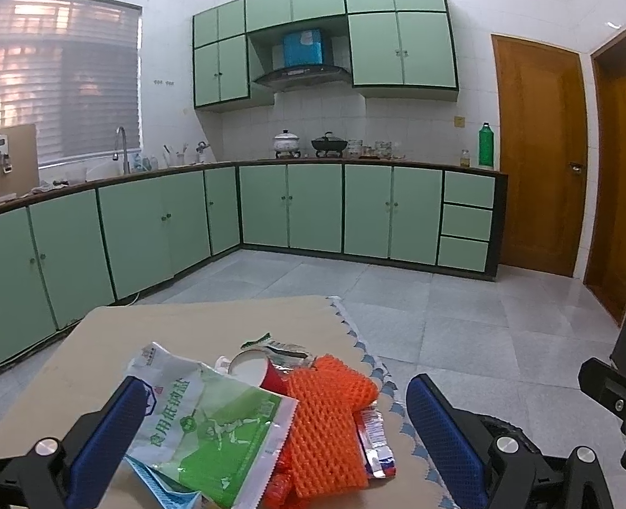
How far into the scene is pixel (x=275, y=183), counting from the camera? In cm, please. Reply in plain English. Relative to the camera, pixel (x=275, y=183) sits at a depth of 253.8 cm.
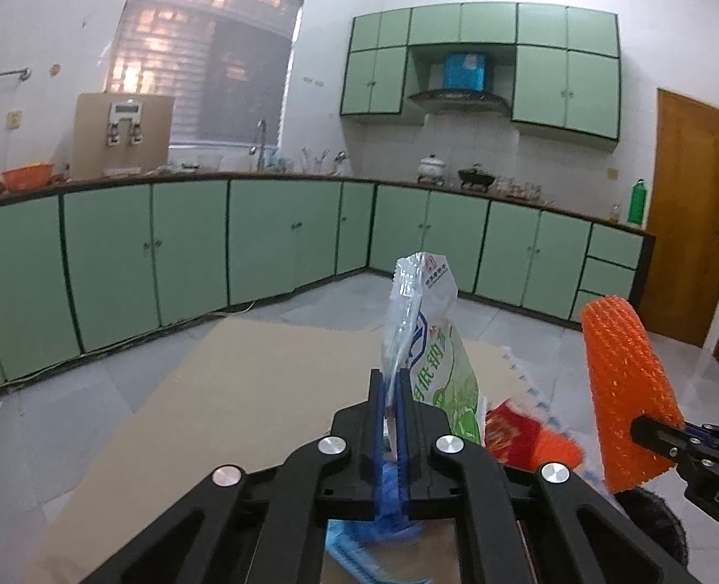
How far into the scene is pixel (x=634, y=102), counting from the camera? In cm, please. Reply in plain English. Relative to the camera, pixel (x=634, y=102) sits at a depth of 164.8 cm.
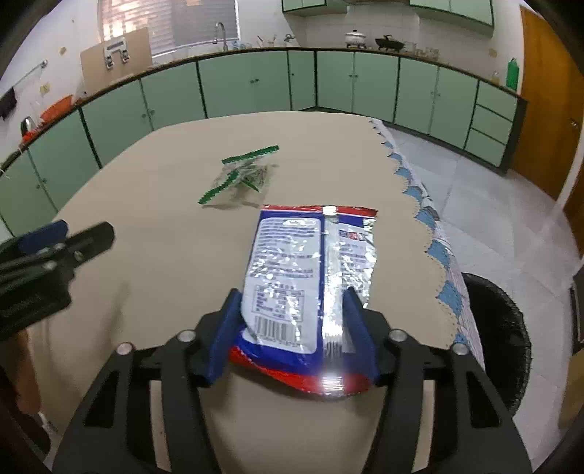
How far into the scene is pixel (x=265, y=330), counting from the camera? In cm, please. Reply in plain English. Relative to the camera, pixel (x=265, y=330) sits at a depth of 10.4 cm.
